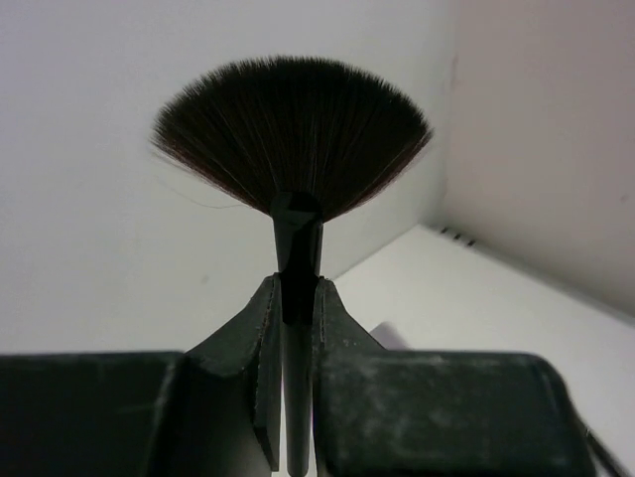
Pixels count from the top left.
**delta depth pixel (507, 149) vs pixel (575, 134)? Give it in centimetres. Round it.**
8 cm

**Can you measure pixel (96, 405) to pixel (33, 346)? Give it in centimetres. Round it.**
44 cm

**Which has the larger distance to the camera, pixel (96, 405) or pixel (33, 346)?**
Pixel (33, 346)

